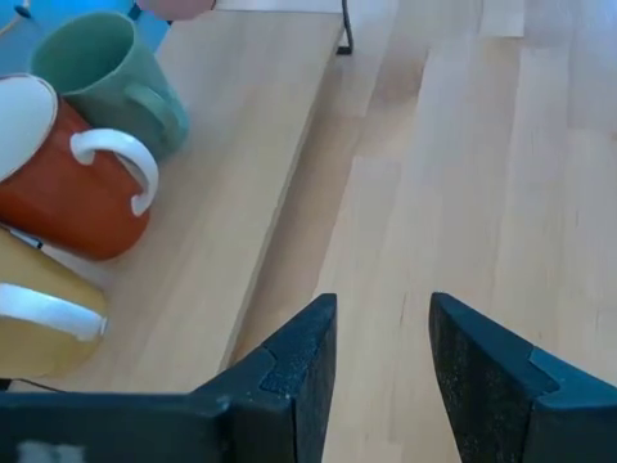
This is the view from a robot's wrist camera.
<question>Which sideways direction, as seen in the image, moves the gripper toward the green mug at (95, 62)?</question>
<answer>Left</answer>
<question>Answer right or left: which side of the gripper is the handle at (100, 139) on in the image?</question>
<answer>Left</answer>
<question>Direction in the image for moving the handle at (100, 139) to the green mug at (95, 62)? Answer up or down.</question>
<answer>Up</answer>
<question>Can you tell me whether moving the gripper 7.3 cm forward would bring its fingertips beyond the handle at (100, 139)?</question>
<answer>No</answer>
